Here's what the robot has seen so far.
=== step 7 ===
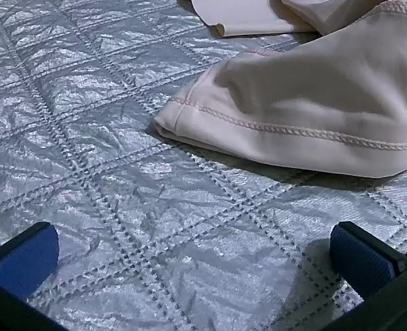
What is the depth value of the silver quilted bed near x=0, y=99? 23 cm
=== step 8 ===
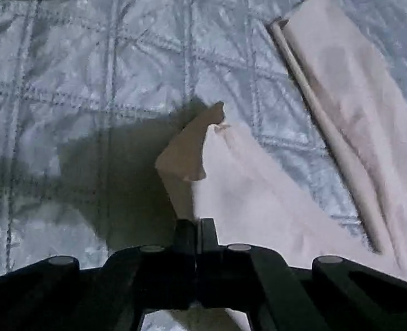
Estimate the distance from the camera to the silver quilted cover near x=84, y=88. 22 cm
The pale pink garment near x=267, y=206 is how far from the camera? 23 cm
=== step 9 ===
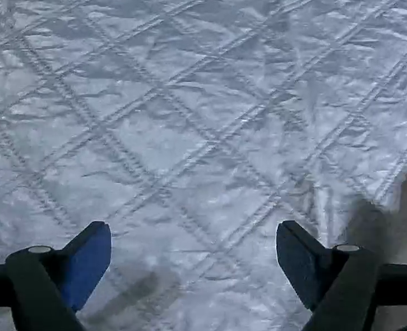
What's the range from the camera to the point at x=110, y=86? 26 cm
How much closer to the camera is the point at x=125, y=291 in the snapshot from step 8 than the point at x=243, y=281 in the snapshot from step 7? 6 cm
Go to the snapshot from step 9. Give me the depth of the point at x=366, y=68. 32 cm
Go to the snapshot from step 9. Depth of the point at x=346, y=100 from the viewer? 30 cm
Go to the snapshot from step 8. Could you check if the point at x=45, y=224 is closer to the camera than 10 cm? nope
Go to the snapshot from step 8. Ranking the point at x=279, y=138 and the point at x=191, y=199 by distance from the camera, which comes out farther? the point at x=279, y=138
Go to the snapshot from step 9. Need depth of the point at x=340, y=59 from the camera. 32 cm
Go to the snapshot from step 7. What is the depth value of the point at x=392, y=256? 10 cm
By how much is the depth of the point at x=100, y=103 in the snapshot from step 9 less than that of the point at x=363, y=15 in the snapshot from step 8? 13 cm
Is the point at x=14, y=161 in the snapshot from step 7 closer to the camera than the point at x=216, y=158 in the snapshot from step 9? yep
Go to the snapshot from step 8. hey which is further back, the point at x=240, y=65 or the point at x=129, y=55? the point at x=240, y=65
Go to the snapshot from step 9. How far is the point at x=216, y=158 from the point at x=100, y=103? 8 cm
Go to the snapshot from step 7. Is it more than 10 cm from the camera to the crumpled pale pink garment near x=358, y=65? yep
